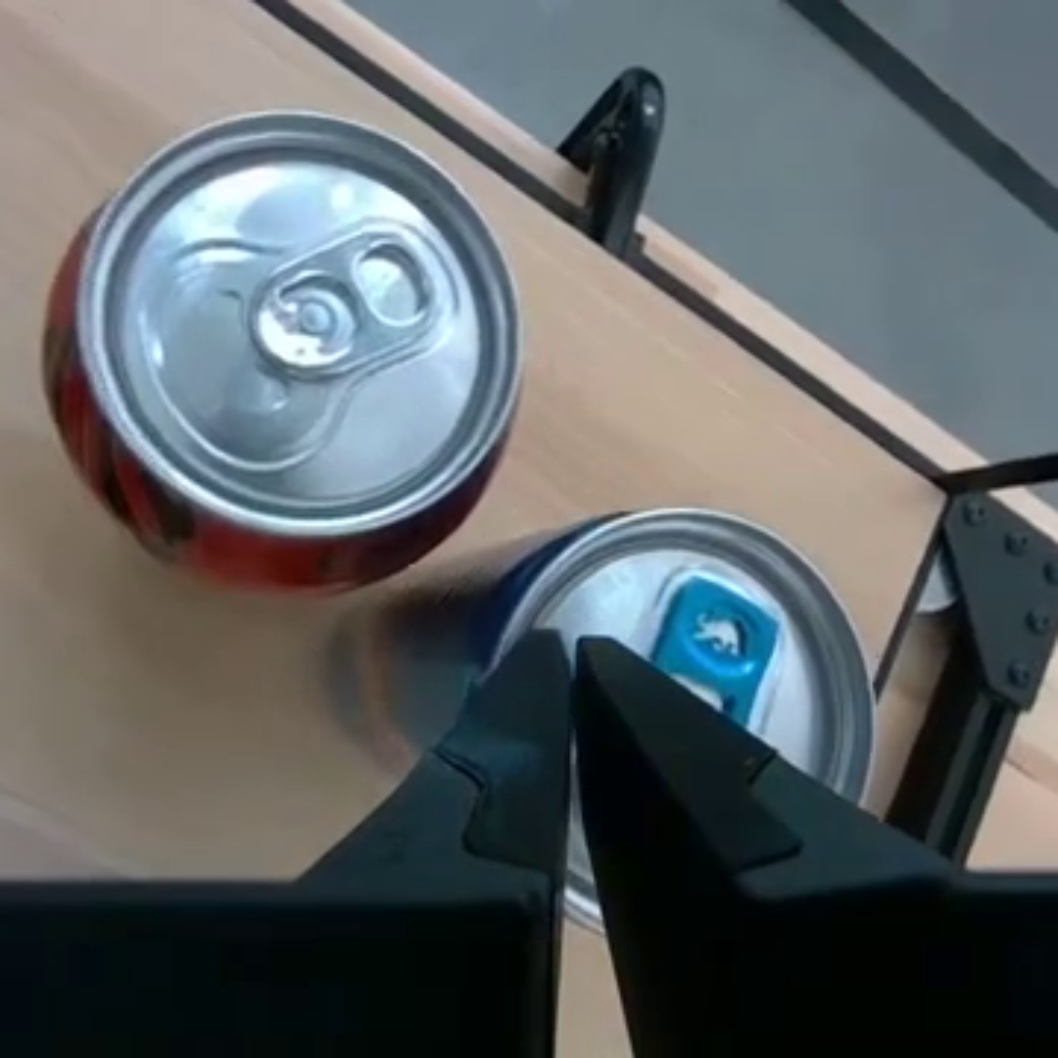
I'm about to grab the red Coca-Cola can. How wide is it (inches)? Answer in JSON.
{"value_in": 2.4}
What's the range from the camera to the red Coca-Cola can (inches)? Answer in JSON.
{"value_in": 4.6}
